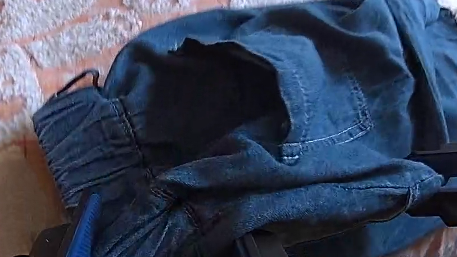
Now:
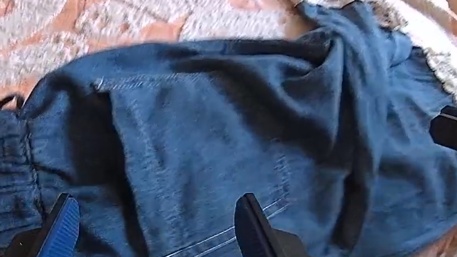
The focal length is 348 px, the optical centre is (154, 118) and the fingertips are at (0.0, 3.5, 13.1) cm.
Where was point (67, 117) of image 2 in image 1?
[155, 89]
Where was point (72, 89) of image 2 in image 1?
[152, 60]
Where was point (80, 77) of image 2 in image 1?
[157, 48]
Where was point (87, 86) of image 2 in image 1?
[168, 57]
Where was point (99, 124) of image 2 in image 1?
[190, 93]
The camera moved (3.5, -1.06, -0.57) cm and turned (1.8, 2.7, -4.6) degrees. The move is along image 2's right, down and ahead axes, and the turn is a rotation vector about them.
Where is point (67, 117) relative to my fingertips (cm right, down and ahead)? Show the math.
In image 1: (155, 89)
Lens distortion: small
Without the rotation = (155, 89) rotated by (-1.8, -2.7, 4.6) degrees = (141, 99)
Shift in x = 141 − 67 = 74 px
Pixels from centre = 141 − 154 = -13 px
Depth = (focal length × move right − pixels from centre × move ahead) ÷ shift = (348 × 3.5 − (-13) × (-0.57)) ÷ 74 = (1218 − 7.41) ÷ 74 = 1210.59 ÷ 74 = 16.4 cm
Right of the camera = (x − centre x) × depth ÷ focal length = (67 − 154) × 16.4 ÷ 348 = -4.1 cm
Down from the camera = (y − centre y) × depth ÷ focal length = (117 − 118) × 16.4 ÷ 348 = 0.0 cm
From the fingertips = (right, down, depth) − fingertips = (-4.1, 0.0, 16.4) − (0.0, 3.5, 13.1) = (-4.1, -3.5, 3.3) cm
Between the fingers? no
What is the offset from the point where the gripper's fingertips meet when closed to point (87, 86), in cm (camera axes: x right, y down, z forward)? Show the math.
In image 1: (168, 57)
Lens distortion: small
Without the rotation = (168, 57) rotated by (-1.8, -2.7, 4.6) degrees = (156, 69)
Shift in x = 156 − 87 = 69 px
Pixels from centre = 156 − 154 = 2 px
Depth = (focal length × move right − pixels from centre × move ahead) ÷ shift = (348 × 3.5 − 2 × (-0.57)) ÷ 69 = (1218 − (-1.14)) ÷ 69 = 1219.14 ÷ 69 = 17.7 cm
Right of the camera = (x − centre x) × depth ÷ focal length = (87 − 154) × 17.7 ÷ 348 = -3.4 cm
Down from the camera = (y − centre y) × depth ÷ focal length = (86 − 118) × 17.7 ÷ 348 = -1.6 cm
From the fingertips = (right, down, depth) − fingertips = (-3.4, -1.6, 17.7) − (0.0, 3.5, 13.1) = (-3.4, -5.1, 4.6) cm
Between the fingers? no
